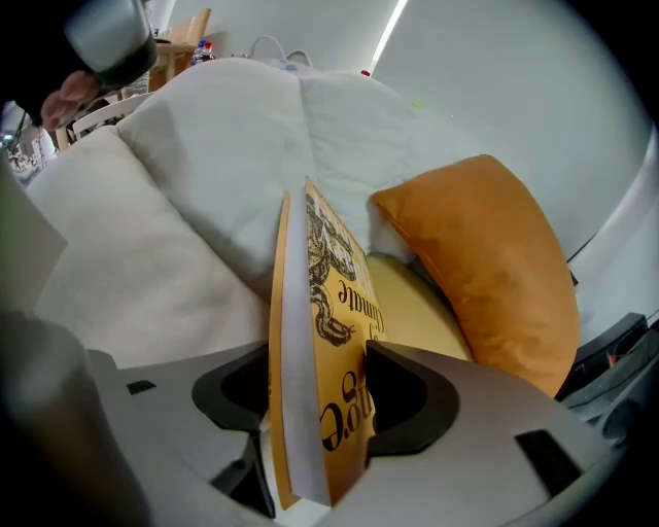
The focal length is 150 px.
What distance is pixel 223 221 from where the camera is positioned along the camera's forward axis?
124 mm

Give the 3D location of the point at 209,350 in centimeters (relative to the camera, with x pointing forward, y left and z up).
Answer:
(7.7, 7.6, -5.5)

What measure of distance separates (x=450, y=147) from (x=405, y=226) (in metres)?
0.28

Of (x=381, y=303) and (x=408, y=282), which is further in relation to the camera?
(x=408, y=282)

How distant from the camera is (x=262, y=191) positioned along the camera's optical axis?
138 mm

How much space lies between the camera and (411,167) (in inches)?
9.73

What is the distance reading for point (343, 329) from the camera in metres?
0.09

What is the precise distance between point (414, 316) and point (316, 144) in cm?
28.6

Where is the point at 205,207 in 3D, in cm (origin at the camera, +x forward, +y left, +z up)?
(10.9, 10.6, 4.9)

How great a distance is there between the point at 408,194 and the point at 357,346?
203 millimetres

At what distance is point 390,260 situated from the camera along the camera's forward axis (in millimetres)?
303

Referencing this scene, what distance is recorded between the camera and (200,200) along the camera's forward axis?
0.10m

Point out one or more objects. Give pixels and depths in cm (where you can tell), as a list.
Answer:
- book (336, 340): 8.2 cm
- orange pillow (494, 268)
- white cushion (175, 206)

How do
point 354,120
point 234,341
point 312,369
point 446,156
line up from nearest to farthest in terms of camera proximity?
point 312,369, point 234,341, point 354,120, point 446,156

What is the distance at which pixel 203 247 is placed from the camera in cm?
10.7

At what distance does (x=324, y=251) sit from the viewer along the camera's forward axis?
0.362 feet

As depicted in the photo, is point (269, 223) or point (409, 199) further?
point (409, 199)

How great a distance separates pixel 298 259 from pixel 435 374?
0.306 ft
